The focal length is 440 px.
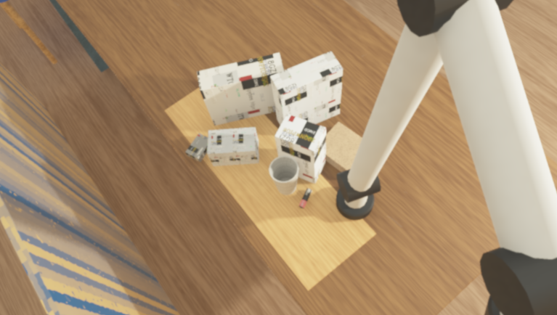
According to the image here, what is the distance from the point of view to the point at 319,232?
1.035 metres

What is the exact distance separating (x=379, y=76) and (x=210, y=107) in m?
0.476

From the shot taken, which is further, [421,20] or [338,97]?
[338,97]

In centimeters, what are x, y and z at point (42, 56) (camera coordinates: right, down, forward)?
(-128.2, -55.0, 235.5)

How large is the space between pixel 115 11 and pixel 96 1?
3.50 inches

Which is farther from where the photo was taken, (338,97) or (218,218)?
(218,218)

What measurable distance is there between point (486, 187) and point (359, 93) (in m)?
0.857

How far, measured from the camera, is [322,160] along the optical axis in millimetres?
1067

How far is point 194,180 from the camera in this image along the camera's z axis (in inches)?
76.56

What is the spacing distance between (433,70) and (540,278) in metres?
0.222

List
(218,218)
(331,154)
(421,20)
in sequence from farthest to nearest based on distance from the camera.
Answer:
(218,218) > (331,154) > (421,20)

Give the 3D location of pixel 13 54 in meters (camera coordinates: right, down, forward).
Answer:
(-1.456, -0.564, 2.379)

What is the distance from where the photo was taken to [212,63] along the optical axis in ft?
4.235

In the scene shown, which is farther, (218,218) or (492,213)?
(218,218)

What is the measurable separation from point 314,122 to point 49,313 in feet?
2.403

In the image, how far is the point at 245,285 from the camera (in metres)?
1.721

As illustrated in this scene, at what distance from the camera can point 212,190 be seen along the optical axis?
1.108 metres

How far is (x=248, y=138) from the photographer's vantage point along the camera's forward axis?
42.58 inches

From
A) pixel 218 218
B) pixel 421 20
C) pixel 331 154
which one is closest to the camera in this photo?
pixel 421 20

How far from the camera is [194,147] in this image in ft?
3.743

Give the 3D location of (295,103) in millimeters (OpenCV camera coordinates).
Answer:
(40, -129, 1042)

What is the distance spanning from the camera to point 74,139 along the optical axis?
2.095 meters

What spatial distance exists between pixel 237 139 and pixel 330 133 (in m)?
0.237
